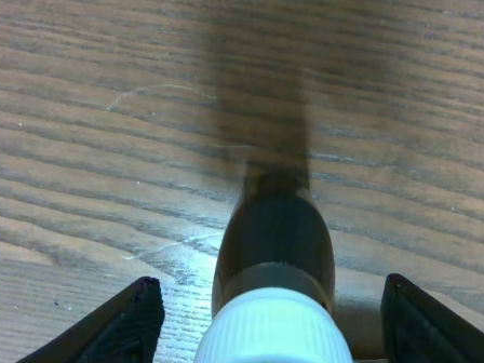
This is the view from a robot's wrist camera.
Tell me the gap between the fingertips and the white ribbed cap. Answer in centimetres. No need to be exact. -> 4 centimetres.
